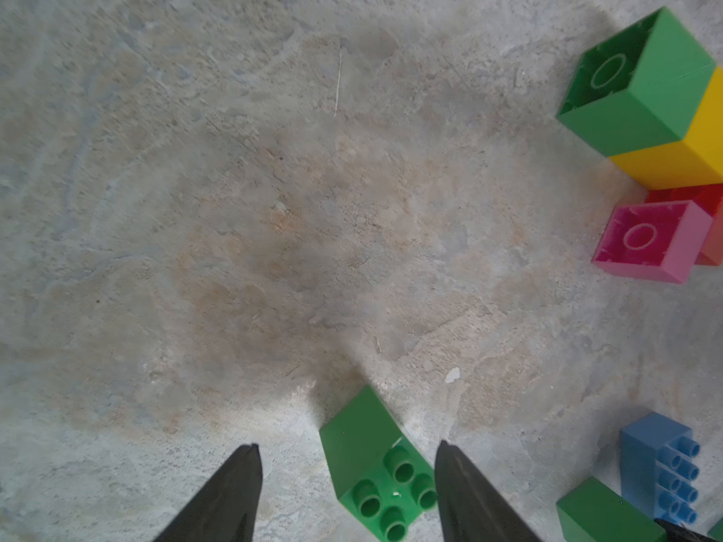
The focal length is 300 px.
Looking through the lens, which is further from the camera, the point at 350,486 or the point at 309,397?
the point at 309,397

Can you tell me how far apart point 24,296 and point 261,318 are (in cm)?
7.6

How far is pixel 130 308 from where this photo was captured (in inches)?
4.11

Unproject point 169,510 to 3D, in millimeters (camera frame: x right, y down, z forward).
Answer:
(-79, 92, 116)

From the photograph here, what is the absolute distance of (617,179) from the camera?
0.17 m

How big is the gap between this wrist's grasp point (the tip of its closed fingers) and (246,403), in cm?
5.1

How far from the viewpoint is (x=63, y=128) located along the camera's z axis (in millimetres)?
94

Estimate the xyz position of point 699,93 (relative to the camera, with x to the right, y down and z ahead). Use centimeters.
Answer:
(13.8, -6.8, 13.4)

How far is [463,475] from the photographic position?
74mm

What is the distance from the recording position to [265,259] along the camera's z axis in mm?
117

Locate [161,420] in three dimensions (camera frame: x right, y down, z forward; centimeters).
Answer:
(-7.8, 5.4, 11.1)

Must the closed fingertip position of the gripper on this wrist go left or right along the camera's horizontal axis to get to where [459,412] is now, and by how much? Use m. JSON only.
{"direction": "right", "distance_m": 0.054}

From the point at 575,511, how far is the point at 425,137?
0.707 feet

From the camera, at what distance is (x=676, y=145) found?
14.0cm

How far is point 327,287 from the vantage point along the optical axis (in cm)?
12.5

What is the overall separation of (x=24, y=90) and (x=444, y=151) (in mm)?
146

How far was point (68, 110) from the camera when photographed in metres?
0.09

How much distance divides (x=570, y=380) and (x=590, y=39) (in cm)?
16.1

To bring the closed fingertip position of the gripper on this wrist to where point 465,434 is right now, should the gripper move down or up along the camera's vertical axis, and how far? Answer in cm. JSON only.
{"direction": "down", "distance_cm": 2.5}

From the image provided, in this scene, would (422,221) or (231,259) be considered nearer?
(231,259)

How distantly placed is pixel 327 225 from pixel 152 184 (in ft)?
0.20

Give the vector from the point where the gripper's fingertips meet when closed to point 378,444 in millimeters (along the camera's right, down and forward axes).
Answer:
(10, 4, 14)

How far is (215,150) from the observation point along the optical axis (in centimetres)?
10.8

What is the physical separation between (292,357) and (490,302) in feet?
0.32
